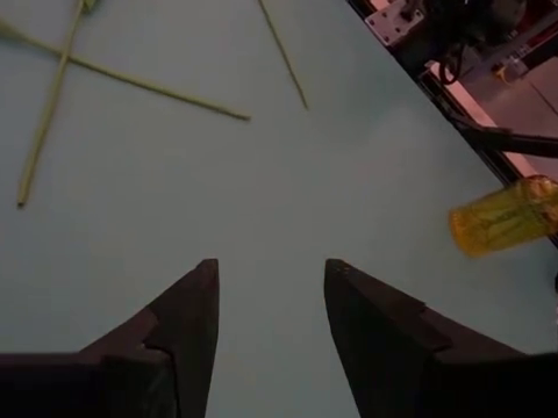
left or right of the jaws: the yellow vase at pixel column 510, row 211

Right

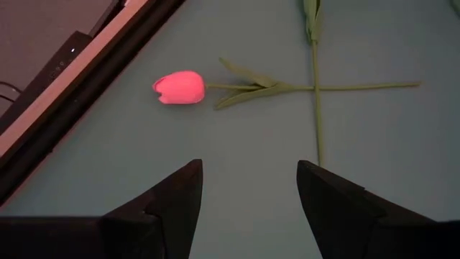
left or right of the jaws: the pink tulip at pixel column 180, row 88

Left

